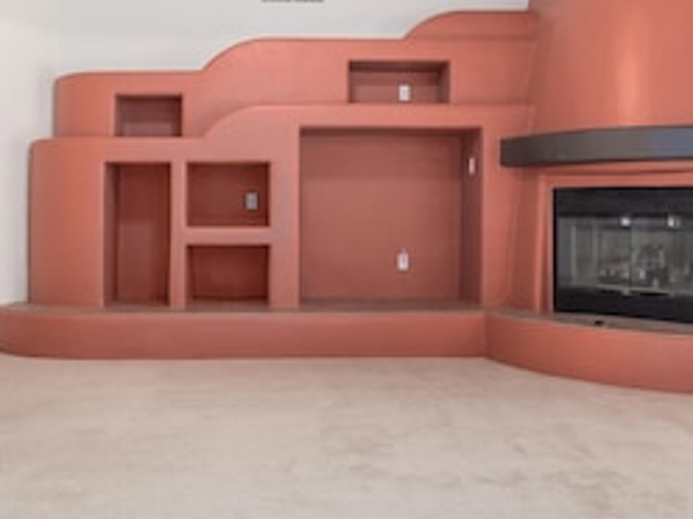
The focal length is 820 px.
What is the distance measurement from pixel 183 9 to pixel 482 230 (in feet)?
10.7

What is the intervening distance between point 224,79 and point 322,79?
32.2 inches

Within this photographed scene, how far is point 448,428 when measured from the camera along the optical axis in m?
4.46

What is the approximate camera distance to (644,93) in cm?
584

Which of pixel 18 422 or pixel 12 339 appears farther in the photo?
pixel 12 339

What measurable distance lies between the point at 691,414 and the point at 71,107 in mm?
5083

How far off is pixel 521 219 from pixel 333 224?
1.64m

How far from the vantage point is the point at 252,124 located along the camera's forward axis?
6516mm

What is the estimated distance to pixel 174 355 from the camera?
20.4 feet

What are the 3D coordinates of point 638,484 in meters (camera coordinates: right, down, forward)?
(1.20, 0.93, 3.65)

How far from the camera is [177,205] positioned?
6426 mm

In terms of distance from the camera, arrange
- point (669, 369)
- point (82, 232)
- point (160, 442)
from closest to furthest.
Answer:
point (160, 442)
point (669, 369)
point (82, 232)

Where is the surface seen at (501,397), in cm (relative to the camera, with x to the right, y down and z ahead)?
(92, 83, 521)

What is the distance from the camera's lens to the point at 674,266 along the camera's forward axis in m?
5.98

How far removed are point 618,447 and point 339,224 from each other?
12.2 feet

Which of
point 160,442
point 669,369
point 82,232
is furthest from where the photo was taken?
point 82,232

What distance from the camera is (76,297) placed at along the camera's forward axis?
6483mm

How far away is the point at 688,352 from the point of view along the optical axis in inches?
213

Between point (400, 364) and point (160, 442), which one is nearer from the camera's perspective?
point (160, 442)

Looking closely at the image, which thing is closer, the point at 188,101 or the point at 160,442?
the point at 160,442

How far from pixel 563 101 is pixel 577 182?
2.21 feet

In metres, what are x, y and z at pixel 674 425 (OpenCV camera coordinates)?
(1.73, 0.87, 4.66)

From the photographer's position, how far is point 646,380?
5530 millimetres
